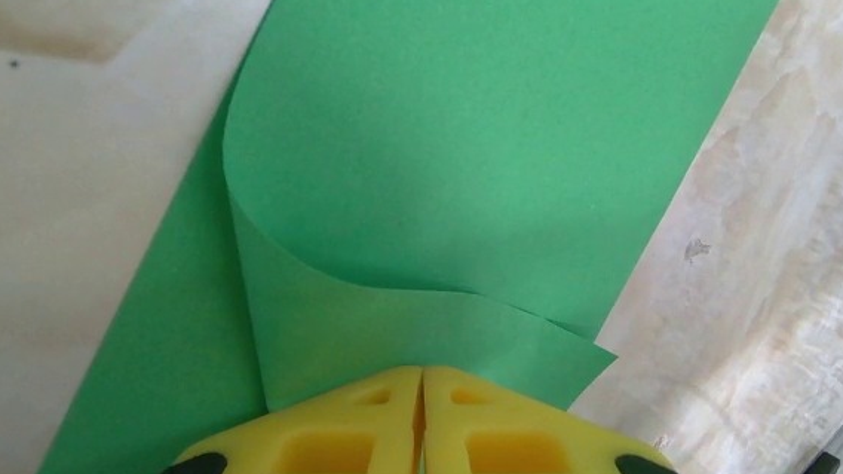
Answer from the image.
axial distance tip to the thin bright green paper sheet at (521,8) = 14 mm
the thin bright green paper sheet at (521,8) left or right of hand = Right
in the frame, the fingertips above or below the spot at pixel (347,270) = Below
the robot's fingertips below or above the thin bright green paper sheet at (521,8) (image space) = Below
